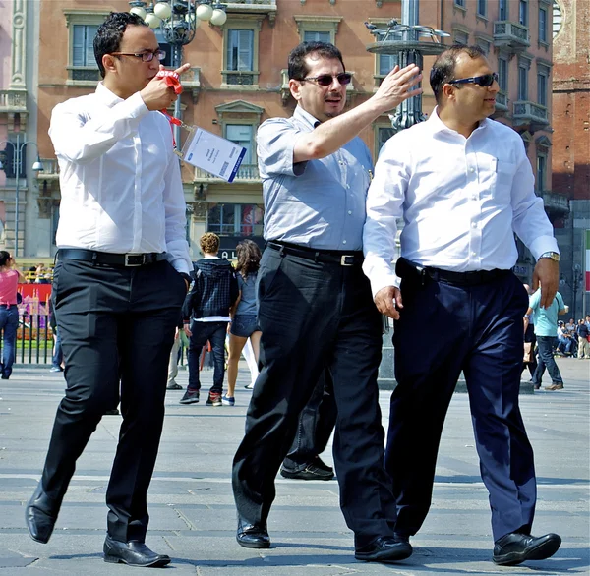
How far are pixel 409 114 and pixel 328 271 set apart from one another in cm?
1257

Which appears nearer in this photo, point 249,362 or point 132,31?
point 132,31

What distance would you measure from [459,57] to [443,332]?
1.11 m

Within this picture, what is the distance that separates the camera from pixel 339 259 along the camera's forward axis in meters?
5.41

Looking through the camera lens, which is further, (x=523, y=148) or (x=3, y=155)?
(x=3, y=155)

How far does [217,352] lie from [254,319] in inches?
27.1

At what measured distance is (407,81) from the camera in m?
5.08

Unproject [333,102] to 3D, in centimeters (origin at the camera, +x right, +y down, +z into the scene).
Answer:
(16, -74, 559)

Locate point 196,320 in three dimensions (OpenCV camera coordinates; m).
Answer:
(-0.99, 0.33, 13.94)

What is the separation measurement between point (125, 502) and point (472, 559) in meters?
1.30

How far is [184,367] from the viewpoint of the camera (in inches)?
959

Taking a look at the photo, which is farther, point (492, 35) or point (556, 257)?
point (492, 35)

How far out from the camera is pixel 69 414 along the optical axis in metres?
4.91

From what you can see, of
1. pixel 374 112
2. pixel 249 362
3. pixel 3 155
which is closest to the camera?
pixel 374 112

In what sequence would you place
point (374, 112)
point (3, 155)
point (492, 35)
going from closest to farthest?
point (374, 112) → point (3, 155) → point (492, 35)

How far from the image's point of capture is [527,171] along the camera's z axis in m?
5.61

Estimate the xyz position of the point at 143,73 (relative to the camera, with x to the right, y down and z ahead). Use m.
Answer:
(-0.56, -0.79, 5.10)

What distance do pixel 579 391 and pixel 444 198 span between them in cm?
1562

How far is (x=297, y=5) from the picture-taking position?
177 ft

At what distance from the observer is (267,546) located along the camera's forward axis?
17.4ft

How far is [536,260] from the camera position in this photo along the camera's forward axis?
5445mm

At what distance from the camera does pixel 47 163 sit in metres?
51.2

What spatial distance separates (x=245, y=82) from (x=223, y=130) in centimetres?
213
